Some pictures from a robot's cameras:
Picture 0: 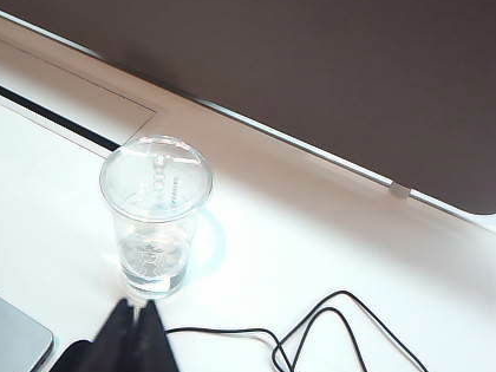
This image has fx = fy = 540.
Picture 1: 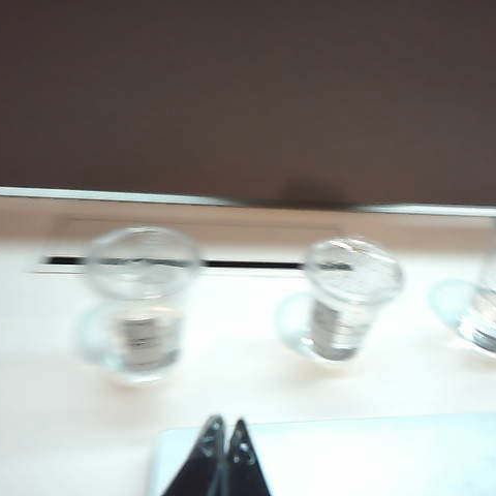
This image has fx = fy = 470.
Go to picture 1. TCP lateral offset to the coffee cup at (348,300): 72 millimetres to the right
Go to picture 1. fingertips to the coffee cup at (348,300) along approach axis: 272 millimetres
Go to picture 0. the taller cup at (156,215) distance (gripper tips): 336 millimetres
